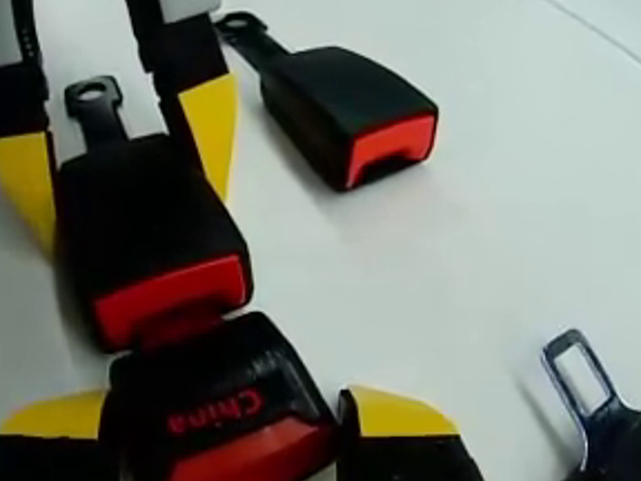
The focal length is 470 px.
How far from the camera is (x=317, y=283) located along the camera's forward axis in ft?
0.52

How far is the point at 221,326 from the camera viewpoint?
0.407ft

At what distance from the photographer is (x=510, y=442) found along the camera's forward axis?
130 mm

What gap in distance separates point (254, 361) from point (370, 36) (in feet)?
0.76

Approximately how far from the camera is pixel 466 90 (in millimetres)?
251

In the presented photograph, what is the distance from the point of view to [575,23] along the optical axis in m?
0.36

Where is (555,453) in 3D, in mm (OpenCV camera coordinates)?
(80, 68, 128)

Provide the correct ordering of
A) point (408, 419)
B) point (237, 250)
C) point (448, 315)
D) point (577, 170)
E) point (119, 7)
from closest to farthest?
point (408, 419) → point (237, 250) → point (448, 315) → point (577, 170) → point (119, 7)

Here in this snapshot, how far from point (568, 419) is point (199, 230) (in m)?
0.14

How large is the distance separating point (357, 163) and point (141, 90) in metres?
0.12

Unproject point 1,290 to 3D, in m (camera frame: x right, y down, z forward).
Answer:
(-0.109, 0.020, 0.136)

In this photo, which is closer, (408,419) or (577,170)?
(408,419)

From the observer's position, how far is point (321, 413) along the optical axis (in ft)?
0.36

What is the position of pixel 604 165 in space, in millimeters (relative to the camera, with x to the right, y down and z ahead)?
(160, -35, 225)

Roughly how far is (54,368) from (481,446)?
0.434ft

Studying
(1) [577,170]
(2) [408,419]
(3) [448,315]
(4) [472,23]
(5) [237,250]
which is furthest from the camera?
(4) [472,23]

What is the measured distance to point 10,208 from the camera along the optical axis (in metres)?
0.16

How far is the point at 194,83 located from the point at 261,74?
0.06m

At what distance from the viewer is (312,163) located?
194 millimetres

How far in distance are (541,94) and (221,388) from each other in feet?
0.83

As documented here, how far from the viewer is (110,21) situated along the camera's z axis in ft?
0.87

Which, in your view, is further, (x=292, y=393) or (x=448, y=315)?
(x=448, y=315)
